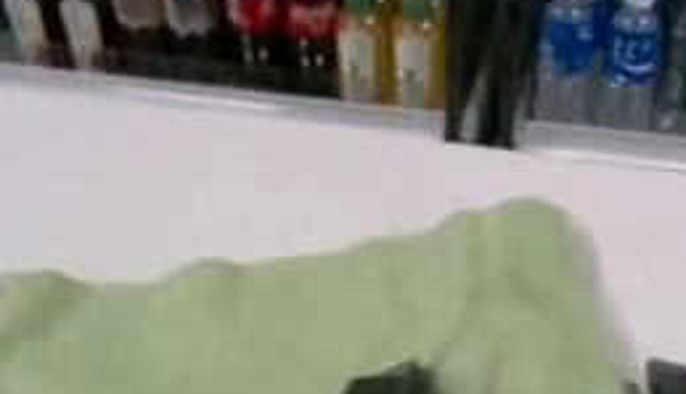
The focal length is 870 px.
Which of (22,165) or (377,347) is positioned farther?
(22,165)

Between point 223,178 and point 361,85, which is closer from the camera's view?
point 223,178

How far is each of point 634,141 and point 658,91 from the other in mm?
75

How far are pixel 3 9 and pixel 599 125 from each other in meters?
0.786

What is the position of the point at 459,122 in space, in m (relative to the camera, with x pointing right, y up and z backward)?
(0.141, 0.088, -1.028)

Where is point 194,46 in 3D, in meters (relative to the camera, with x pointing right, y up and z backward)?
(-0.181, 0.192, -1.166)

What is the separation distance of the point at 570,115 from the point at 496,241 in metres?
0.838

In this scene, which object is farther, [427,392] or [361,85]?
[361,85]

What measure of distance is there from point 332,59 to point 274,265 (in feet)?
2.906

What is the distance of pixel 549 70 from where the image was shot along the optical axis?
1029 millimetres

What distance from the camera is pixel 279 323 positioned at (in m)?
0.247

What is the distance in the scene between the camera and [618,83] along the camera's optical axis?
3.344 ft

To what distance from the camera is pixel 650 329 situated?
233 mm

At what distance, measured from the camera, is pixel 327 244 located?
10.71 inches

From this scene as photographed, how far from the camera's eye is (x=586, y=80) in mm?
1030

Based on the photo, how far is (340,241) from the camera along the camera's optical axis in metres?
0.273

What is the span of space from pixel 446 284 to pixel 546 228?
1.56 inches

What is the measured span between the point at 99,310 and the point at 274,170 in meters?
0.076

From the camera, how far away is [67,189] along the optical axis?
0.304m

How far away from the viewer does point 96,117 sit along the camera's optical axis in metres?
0.336

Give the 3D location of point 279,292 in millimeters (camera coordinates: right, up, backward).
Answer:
(-17, -27, -256)

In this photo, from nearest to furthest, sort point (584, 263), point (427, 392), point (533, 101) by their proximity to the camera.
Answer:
1. point (427, 392)
2. point (584, 263)
3. point (533, 101)

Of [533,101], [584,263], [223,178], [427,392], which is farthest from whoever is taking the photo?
[533,101]
